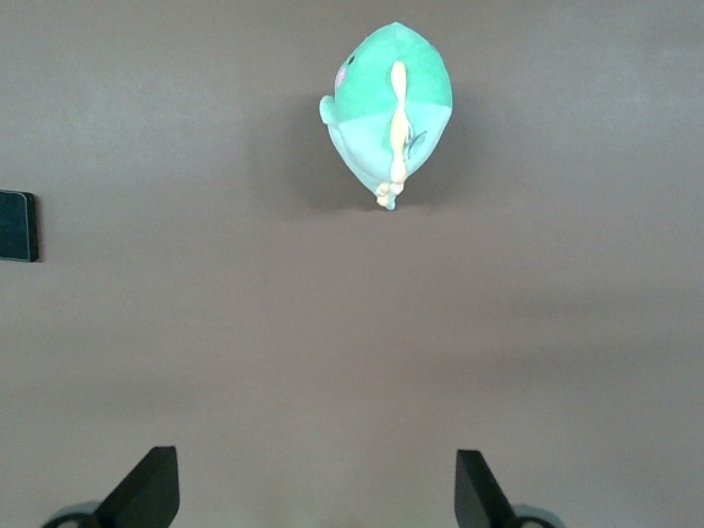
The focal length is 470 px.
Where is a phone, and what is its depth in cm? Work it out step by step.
Position in the image: (3, 224)
Endpoints: (2, 190), (2, 258)
Size in pixels = 258 - 190 = 68 px
Physical size ≈ 8.3 cm
Depth = focal length × physical size / size in pixels = 470 × 8.3 / 68 = 57.4 cm
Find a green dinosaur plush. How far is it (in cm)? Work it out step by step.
Position in the image: (391, 110)
Endpoints: (336, 77), (436, 144)
Size in pixels = √((436 - 336)² + (144 - 77)²) = 120 px
Physical size ≈ 10.5 cm
Depth = focal length × physical size / size in pixels = 470 × 10.5 / 120 = 41.1 cm
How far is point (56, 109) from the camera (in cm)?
55.3
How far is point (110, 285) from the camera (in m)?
0.597
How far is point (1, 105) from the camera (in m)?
0.552
